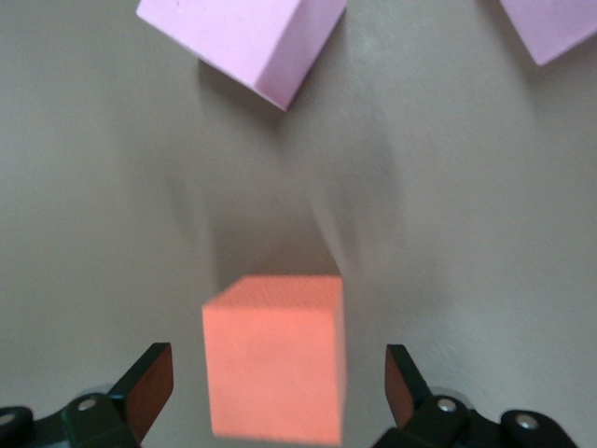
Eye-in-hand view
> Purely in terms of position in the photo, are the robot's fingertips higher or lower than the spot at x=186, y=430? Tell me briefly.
In the photo, the robot's fingertips appear higher than the spot at x=186, y=430.
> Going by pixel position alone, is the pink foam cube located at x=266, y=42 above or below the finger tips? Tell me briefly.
The pink foam cube located at x=266, y=42 appears above the finger tips in the image.
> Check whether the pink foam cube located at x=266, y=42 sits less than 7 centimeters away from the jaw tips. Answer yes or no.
No.
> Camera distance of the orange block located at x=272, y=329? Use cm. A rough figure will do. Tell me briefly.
16 centimeters from the camera.
